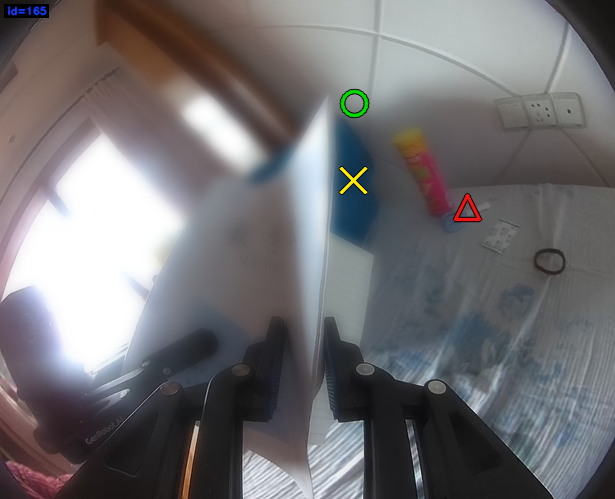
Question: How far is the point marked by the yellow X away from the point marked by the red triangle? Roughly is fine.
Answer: 28 cm

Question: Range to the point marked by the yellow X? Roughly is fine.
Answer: 52 cm

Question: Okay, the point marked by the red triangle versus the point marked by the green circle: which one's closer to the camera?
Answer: the point marked by the red triangle

